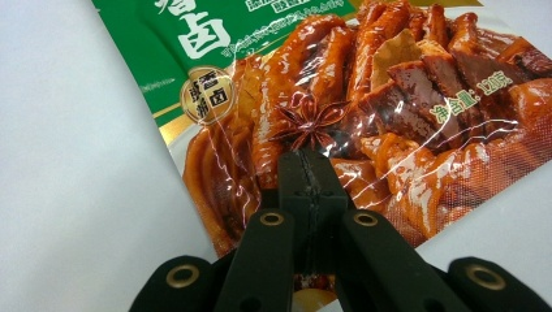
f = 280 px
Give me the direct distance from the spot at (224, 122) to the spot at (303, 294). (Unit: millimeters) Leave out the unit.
72
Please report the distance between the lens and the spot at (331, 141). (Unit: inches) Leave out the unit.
4.6
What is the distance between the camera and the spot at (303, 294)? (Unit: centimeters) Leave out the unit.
9.0
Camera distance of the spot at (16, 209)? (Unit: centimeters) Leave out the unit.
11.7
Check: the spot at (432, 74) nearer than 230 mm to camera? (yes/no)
Yes.
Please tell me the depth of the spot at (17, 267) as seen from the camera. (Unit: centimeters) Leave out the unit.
11.0
